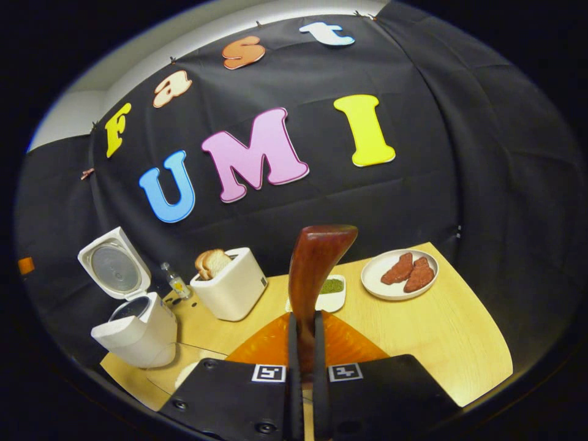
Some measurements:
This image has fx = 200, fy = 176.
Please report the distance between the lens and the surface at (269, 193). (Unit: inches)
27.7
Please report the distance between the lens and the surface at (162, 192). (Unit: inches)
30.0
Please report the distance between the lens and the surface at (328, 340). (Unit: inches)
3.4
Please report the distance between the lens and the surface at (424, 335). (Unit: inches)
9.3
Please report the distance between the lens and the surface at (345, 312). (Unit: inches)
15.6
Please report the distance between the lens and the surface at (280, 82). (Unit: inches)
22.2
